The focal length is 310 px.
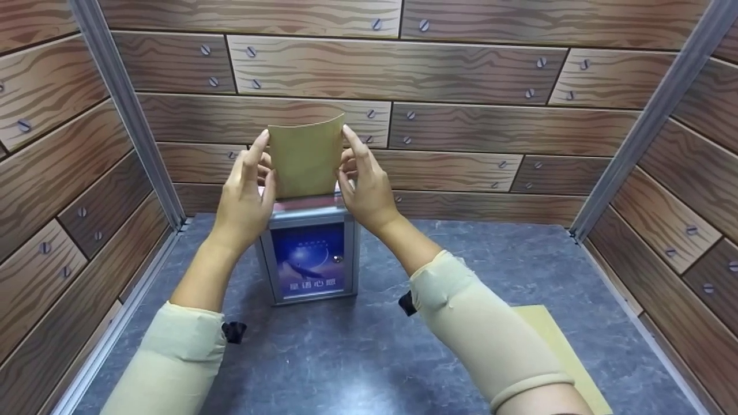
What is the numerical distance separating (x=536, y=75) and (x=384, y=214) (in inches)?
19.47

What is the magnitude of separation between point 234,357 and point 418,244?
433 millimetres

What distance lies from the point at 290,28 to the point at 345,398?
2.325ft

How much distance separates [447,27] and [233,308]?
739 millimetres

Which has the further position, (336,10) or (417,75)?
(417,75)

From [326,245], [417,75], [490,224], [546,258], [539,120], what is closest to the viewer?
[326,245]

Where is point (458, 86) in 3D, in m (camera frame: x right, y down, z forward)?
(0.225, -0.255, 0.697)

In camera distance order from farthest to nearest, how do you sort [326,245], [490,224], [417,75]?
[490,224]
[417,75]
[326,245]

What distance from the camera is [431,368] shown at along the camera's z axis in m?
0.60

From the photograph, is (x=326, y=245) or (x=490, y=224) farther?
(x=490, y=224)

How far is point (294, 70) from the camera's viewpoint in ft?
2.21

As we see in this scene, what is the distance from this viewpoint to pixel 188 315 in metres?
0.39

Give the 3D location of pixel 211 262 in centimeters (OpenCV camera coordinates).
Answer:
(-19.3, 8.2, 41.5)

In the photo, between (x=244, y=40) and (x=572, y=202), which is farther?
(x=572, y=202)

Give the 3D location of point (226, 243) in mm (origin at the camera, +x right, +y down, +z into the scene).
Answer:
(-177, 58, 423)

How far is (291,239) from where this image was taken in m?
0.58

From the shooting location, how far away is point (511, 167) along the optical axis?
0.83 meters

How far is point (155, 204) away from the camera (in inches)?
33.56

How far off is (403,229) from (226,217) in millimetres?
255

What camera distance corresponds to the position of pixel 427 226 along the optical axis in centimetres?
91.4

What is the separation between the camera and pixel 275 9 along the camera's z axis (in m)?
0.60

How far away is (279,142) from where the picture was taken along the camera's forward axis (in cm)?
42.5

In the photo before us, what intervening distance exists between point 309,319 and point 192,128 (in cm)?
54.0
